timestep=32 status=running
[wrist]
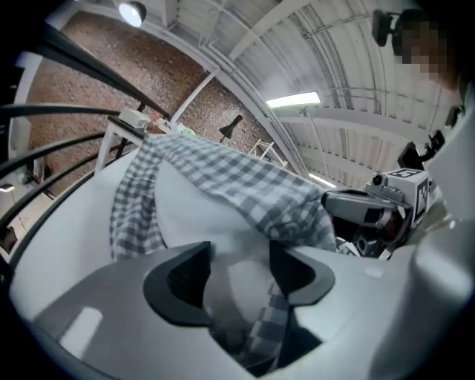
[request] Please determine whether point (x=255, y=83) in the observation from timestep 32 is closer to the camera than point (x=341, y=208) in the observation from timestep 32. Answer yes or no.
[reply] No.
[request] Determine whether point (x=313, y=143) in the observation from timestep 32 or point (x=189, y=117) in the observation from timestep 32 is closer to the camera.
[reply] Point (x=189, y=117) in the observation from timestep 32.
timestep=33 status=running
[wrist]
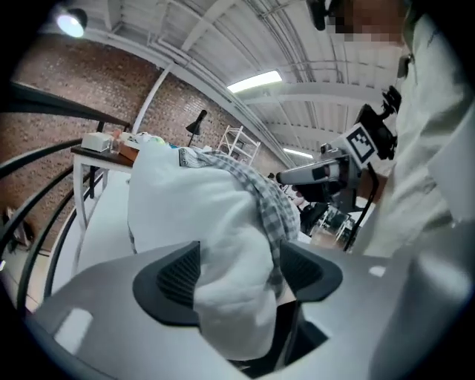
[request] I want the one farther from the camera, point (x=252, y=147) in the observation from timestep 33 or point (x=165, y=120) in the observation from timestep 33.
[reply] Point (x=252, y=147) in the observation from timestep 33.
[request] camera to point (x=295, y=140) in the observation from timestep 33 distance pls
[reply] 419 centimetres.
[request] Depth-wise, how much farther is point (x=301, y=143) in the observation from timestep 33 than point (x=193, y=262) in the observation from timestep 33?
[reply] 411 centimetres.
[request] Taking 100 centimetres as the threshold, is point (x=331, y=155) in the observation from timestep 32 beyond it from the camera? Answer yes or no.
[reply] Yes.
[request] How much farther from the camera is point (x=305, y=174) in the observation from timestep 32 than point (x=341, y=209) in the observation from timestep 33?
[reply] 479 centimetres.
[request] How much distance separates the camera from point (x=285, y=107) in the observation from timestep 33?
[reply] 255 centimetres.
